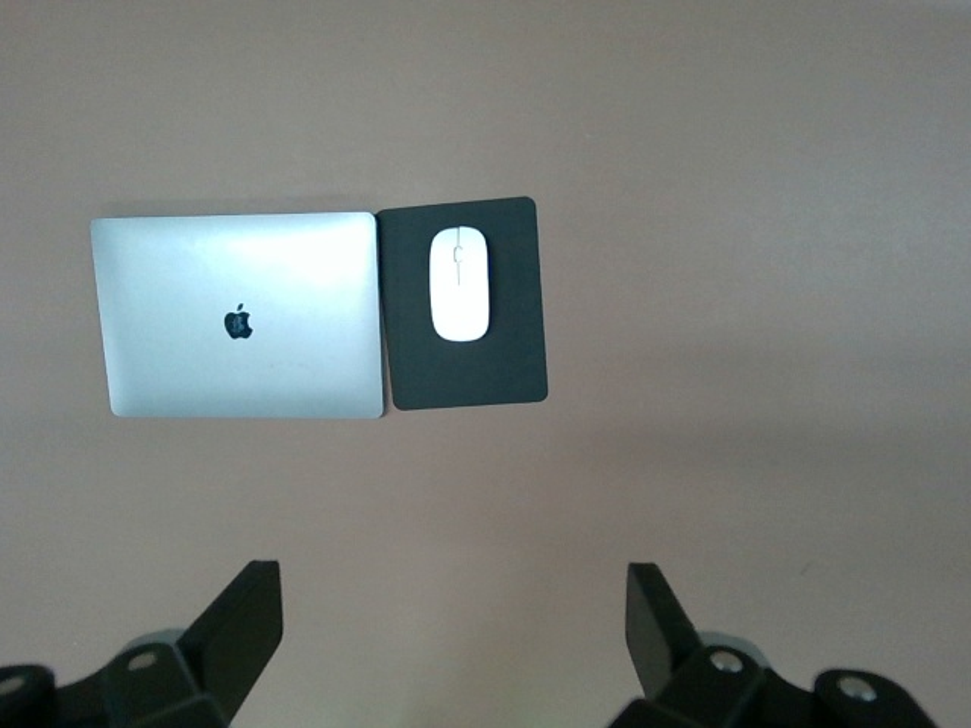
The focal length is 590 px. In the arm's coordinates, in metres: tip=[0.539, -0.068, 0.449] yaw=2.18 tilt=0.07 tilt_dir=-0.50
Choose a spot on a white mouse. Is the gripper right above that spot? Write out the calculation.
White mouse: at (460, 282)
Spot straight below the gripper: (507, 378)
Error right in the image: about -0.046 m
Error up in the image: about 0.099 m
Image right, in the arm's axes = (cos(yaw), sin(yaw)) = (cos(2.18), sin(2.18)) = (-0.572, 0.820)
Image up, in the arm's axes = (-sin(yaw), cos(yaw)) = (-0.820, -0.572)
Move = error right * image right + error up * image up = -0.046 * (-0.572, 0.820) + 0.099 * (-0.820, -0.572) = (-0.055, -0.094) m
Goal = tip + move = (0.539, -0.068) + (-0.055, -0.094) = (0.484, -0.162) m
Length of the move = sqrt((-0.055)^2 + (-0.094)^2) = 0.109 m
Lined up (within 0.02 m)? 0.109 >= 0.02, so no
